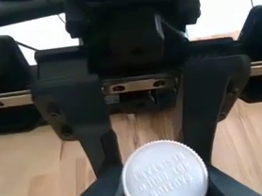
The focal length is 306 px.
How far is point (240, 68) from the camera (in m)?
0.142
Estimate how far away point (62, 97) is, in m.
0.137
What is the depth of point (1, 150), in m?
0.523
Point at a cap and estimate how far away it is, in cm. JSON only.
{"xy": [165, 178], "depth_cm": 9.0}
